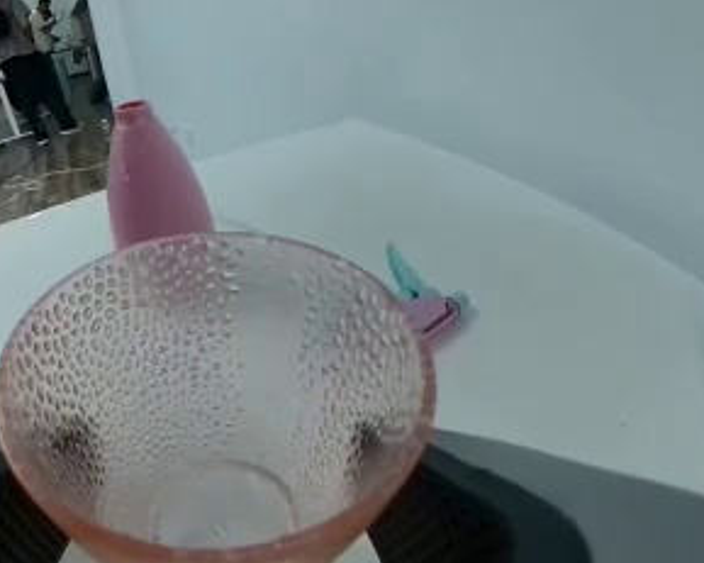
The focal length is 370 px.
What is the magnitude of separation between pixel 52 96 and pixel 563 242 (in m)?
3.958

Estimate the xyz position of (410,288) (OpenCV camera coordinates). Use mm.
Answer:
(43, 5, 282)

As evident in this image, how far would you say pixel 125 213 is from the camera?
0.717ft

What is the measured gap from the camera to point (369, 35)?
0.566 metres

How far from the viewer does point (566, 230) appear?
0.382 metres

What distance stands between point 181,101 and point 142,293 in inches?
73.01

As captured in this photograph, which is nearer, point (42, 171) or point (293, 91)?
point (293, 91)

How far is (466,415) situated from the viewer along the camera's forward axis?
22.3 centimetres

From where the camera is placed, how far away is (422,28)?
49.1cm

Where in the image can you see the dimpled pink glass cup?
(215,386)

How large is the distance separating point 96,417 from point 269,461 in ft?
0.180

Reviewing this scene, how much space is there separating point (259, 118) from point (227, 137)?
30.1 cm

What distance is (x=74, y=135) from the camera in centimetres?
270.0

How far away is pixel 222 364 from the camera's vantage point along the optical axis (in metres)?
0.099

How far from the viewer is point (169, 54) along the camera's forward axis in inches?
56.03

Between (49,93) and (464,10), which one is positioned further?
(49,93)

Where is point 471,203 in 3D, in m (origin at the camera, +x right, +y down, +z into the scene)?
(0.131, -0.081, 0.410)

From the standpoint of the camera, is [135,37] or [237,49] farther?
[135,37]
